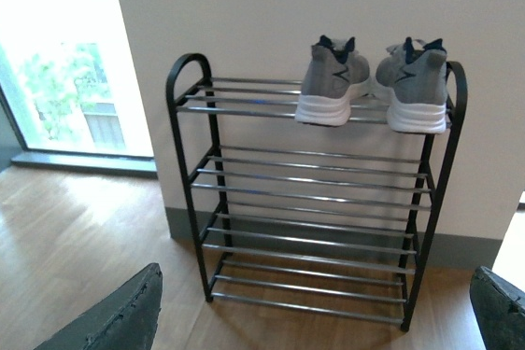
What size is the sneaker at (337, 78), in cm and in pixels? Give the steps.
Actual size ≈ 11.9 cm
Edges: (327, 125), (346, 41)
Size in the image = √((346 - 327)² + (125 - 41)²) = 86 px
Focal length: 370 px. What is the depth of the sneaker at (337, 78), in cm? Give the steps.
Depth = focal length × actual size / size in the image = 370 × 11.9 / 86 = 51.2 cm
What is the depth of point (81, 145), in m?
1.57
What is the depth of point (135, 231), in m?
1.18
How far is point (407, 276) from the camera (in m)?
0.94
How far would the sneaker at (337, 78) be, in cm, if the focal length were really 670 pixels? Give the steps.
Depth = focal length × actual size / size in the image = 670 × 11.9 / 86 = 92.7 cm
